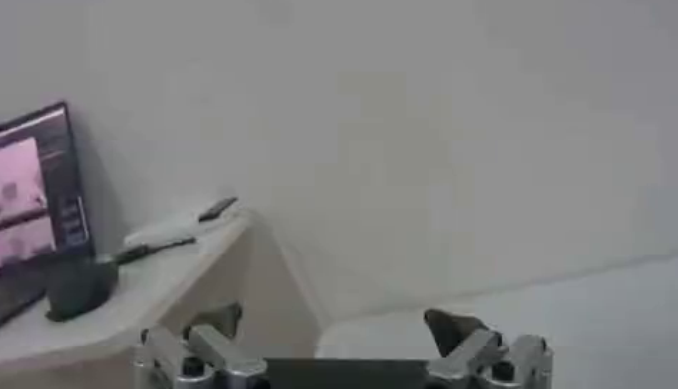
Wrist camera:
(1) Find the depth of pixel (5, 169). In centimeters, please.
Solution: 75.3cm
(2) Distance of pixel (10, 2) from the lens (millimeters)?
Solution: 724mm
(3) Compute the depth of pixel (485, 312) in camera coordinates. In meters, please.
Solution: 0.643m
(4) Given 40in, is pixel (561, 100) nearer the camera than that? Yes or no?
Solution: yes
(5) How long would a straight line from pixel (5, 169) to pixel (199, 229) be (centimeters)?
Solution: 39.4cm
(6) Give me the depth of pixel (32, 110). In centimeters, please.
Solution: 76.2cm
